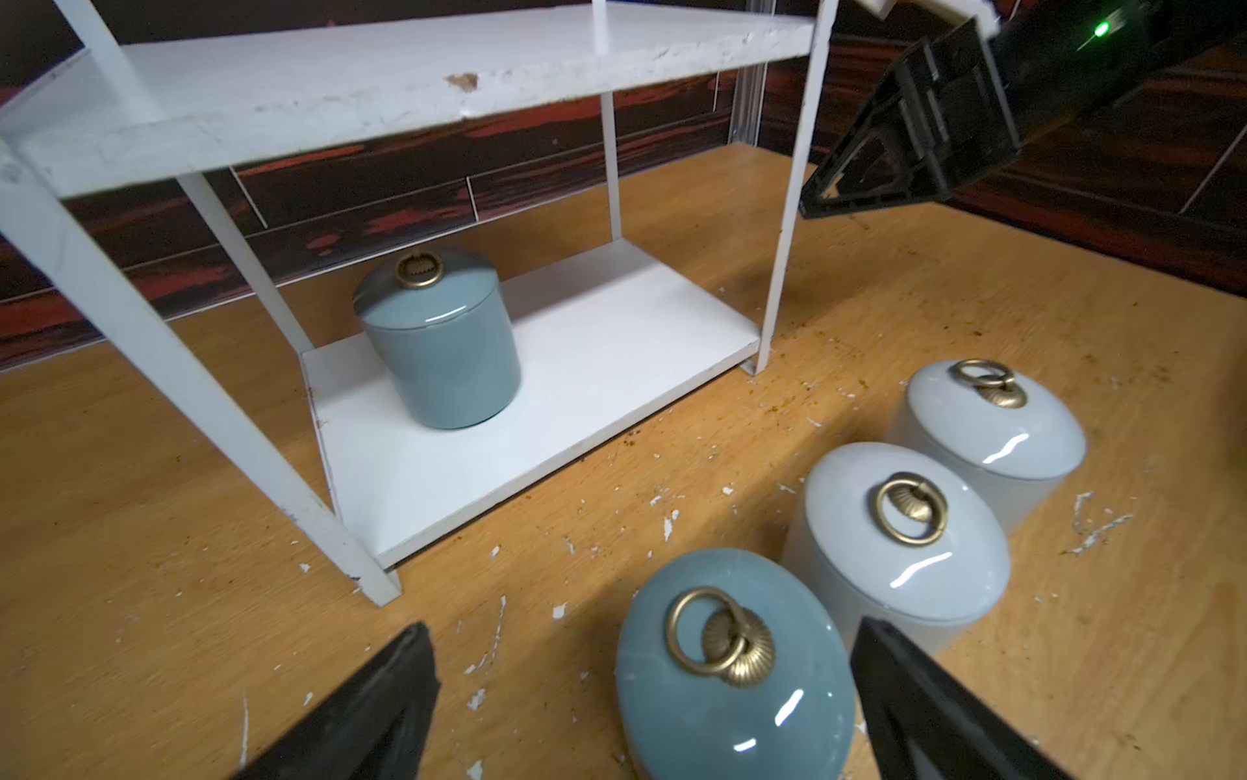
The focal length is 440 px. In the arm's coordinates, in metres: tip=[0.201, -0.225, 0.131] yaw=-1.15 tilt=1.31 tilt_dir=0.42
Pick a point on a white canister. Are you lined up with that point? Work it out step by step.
White canister: pixel (919, 572)
Where the gripper would land if lowered straight down: (642, 714)
Offset right in the picture: about 0.098 m
Offset up in the picture: about 0.037 m
Picture right, in the arm's axes = (cos(yaw), sin(yaw)) = (cos(-1.15), sin(-1.15)) = (0.408, -0.913)
Picture up, in the arm's axes = (-sin(yaw), cos(yaw)) = (0.913, 0.408)
Move = offset right * picture right + offset up * picture up = 0.098 * (0.408, -0.913) + 0.037 * (0.913, 0.408) = (0.074, -0.074) m
Target = tip + move = (0.201, -0.225) + (0.074, -0.074) = (0.275, -0.299) m
Length of the move = sqrt(0.074^2 + (-0.074)^2) = 0.105 m
Lined up (within 0.02 m)? 0.105 >= 0.02, so no
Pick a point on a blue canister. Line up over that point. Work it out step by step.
Blue canister: pixel (430, 310)
Where the gripper would land if lowered straight down: (642, 714)
Offset right in the picture: about -0.102 m
Offset up in the picture: about 0.150 m
Picture right, in the arm's axes = (cos(yaw), sin(yaw)) = (cos(-1.15), sin(-1.15)) = (0.408, -0.913)
Picture up, in the arm's axes = (-sin(yaw), cos(yaw)) = (0.913, 0.408)
Move = offset right * picture right + offset up * picture up = -0.102 * (0.408, -0.913) + 0.150 * (0.913, 0.408) = (0.095, 0.154) m
Target = tip + move = (0.201, -0.225) + (0.095, 0.154) = (0.296, -0.071) m
Length of the move = sqrt(0.095^2 + 0.154^2) = 0.181 m
Lined up before the move (within 0.02 m)? 0.181 >= 0.02, so no
